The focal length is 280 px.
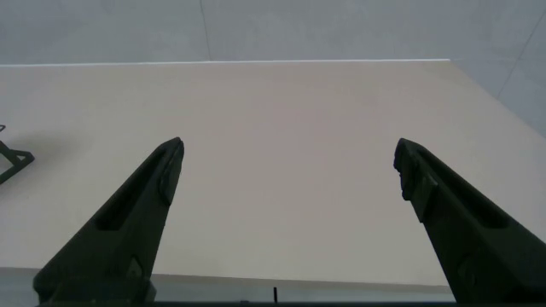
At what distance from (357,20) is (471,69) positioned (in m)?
0.346

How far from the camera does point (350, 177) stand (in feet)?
1.231

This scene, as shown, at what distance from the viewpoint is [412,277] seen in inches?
11.07

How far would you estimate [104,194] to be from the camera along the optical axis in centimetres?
36.4

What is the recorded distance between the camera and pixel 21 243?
12.60 inches

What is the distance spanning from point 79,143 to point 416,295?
1.658 ft

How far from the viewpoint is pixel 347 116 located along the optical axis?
472 mm

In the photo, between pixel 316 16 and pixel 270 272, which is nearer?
pixel 270 272

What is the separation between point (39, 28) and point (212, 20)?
46.0cm

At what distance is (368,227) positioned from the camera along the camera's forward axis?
32.2cm

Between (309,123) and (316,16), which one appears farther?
(316,16)

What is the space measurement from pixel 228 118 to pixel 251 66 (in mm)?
263

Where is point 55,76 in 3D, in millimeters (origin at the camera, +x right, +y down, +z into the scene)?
(-488, -172, 623)

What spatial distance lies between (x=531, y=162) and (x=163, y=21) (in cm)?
78.2

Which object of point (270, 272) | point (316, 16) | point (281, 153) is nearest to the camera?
point (270, 272)

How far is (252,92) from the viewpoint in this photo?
21.71 inches

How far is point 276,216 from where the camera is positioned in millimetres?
336

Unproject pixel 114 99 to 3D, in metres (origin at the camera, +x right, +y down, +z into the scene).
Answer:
(-0.303, -0.103, 0.536)

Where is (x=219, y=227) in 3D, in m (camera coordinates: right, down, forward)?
(-0.061, 0.088, 0.327)

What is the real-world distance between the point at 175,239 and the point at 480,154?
1.424ft

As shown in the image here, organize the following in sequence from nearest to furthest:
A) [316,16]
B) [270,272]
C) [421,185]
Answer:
[421,185] < [270,272] < [316,16]

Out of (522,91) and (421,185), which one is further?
(522,91)

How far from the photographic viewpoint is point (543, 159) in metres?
0.396
